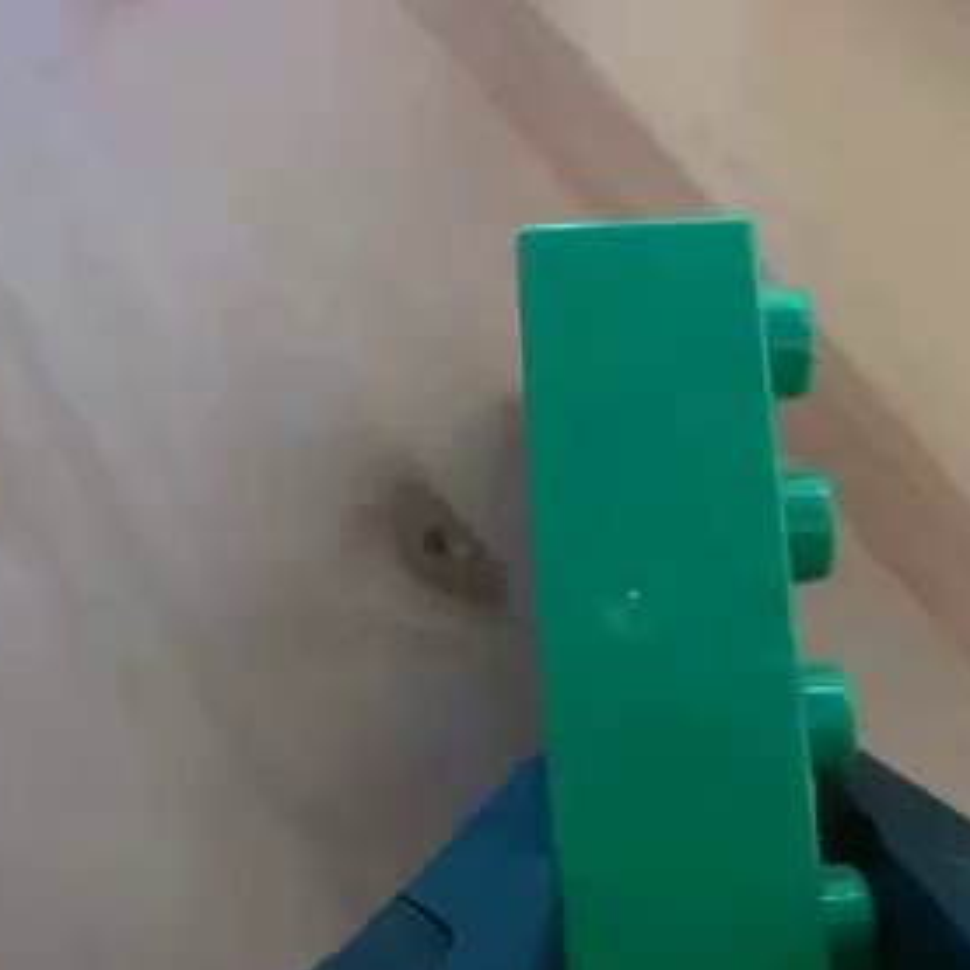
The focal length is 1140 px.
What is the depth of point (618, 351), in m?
0.088
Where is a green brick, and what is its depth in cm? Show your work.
Pixel: (667, 600)
Edge pixels: (535, 652), (794, 631)
Size in the image = sqrt((794 - 535)**2 + (652 - 631)**2) = 260 px
Physical size ~ 1.9 cm
Depth = focal length * physical size / size in the image = 1140 * 1.9 / 260 = 8.3 cm
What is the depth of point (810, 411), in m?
0.128
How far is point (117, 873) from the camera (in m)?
0.111
